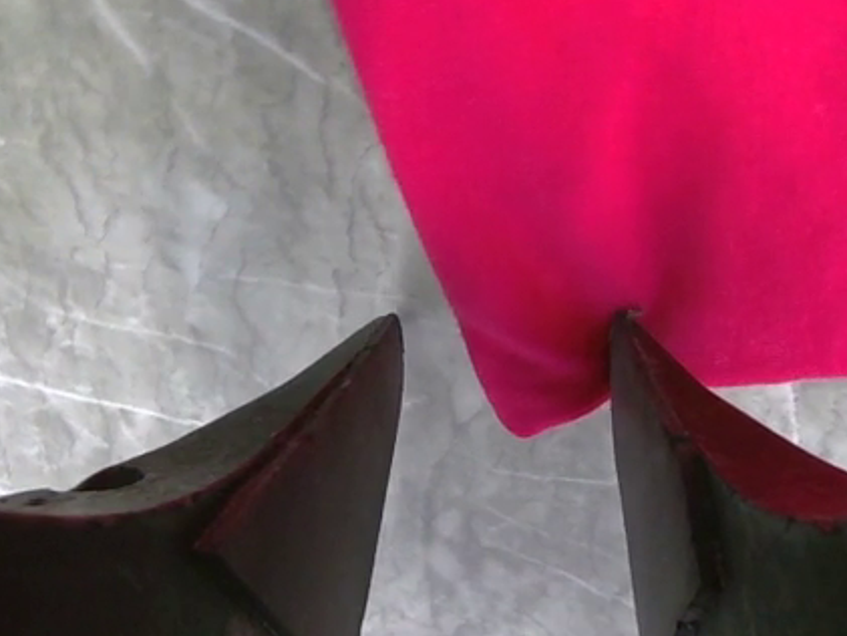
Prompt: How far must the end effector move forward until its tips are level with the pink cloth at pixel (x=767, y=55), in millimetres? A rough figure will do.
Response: 19 millimetres

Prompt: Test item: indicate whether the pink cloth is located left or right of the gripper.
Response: right

